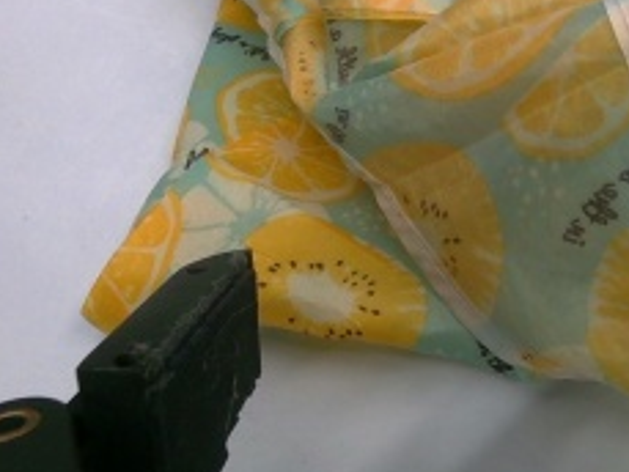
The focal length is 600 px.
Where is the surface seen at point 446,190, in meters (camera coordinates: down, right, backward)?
(-0.010, 0.029, -0.127)

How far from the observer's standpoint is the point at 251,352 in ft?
0.314

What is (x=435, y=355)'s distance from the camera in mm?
152

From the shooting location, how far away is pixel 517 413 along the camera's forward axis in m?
0.141

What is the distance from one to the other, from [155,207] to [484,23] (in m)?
0.094

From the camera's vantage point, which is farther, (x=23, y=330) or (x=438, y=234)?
(x=23, y=330)

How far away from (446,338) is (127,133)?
12.7 centimetres

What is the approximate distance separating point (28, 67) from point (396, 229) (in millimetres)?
155

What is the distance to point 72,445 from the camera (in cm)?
6.6

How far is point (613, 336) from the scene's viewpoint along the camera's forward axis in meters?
0.110

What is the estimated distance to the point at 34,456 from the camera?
65mm

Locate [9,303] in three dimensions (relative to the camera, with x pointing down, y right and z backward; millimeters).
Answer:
(19, -82, -180)

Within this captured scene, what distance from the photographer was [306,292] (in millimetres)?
137

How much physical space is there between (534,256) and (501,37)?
0.143 feet

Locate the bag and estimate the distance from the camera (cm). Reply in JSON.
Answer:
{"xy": [608, 127], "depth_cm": 9.7}

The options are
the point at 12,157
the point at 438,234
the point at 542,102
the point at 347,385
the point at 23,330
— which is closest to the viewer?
the point at 542,102

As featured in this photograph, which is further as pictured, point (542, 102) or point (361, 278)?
point (361, 278)

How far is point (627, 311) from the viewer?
0.350ft
